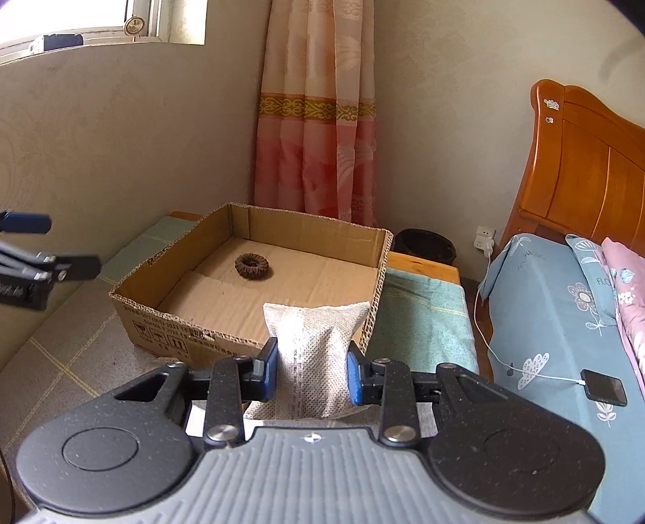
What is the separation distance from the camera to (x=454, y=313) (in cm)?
37.7

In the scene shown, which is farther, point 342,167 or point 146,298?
point 342,167

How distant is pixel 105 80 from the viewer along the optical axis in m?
0.297

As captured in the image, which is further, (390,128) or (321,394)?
(390,128)

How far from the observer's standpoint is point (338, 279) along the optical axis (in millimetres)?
401

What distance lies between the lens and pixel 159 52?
36.9 cm

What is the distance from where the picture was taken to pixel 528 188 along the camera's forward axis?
2.666 ft

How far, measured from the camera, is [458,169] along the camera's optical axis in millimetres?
1034

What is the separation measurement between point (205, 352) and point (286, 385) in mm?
148

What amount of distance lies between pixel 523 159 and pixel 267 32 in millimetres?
1028

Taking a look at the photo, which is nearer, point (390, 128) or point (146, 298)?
point (146, 298)

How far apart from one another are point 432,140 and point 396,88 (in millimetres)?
241

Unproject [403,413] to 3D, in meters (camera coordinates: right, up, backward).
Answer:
(0.022, -0.033, -0.064)

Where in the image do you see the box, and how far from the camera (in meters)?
(258,226), 0.446 meters

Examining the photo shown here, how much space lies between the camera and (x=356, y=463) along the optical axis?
4.8 centimetres

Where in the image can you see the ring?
(252, 265)

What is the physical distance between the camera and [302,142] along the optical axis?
78.1cm

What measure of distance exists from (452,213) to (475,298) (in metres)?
0.372

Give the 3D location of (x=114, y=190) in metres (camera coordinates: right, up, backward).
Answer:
(-0.329, 0.143, -0.404)

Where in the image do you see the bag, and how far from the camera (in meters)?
(313, 355), 0.128 meters
